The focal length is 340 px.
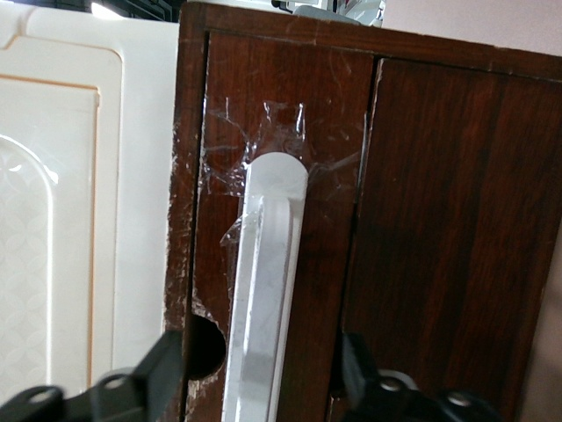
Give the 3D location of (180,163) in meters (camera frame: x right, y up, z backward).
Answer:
(-0.051, 0.026, -0.168)

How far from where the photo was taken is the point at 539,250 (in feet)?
0.599

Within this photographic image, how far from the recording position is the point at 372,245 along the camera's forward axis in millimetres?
177

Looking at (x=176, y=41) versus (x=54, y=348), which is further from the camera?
(x=54, y=348)

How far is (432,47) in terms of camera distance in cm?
16.3

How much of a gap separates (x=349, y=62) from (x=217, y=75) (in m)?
0.063

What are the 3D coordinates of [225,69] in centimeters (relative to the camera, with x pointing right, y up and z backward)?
(-2.8, 6.9, -16.0)

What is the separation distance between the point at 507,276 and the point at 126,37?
234 millimetres

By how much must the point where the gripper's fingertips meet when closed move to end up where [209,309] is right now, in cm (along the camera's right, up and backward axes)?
(-2.8, 0.2, -1.9)

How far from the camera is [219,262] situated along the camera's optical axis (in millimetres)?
177

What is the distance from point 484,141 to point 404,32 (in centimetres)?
6.7

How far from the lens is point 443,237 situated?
17.8 centimetres

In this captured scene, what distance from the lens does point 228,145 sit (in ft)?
0.547

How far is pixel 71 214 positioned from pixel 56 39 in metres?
0.086

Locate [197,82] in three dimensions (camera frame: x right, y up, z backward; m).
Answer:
(-0.041, 0.064, -0.161)

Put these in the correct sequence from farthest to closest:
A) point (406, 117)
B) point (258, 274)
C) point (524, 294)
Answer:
1. point (524, 294)
2. point (406, 117)
3. point (258, 274)

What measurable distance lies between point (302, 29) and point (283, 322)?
0.135m

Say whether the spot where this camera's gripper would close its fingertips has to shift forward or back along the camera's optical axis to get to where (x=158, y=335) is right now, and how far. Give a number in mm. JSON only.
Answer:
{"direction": "forward", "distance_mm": 28}

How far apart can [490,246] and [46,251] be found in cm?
23.7

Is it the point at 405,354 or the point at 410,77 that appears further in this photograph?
the point at 405,354

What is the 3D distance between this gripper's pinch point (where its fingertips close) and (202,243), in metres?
0.050

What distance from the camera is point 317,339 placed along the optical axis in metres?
0.185

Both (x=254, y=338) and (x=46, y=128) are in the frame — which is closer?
(x=254, y=338)

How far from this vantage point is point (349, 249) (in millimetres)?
178

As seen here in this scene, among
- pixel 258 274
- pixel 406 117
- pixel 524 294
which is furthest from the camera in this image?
pixel 524 294

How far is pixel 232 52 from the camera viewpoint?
0.523 ft

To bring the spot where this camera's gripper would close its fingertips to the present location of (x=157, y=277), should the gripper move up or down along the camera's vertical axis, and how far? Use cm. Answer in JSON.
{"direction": "up", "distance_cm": 1.9}
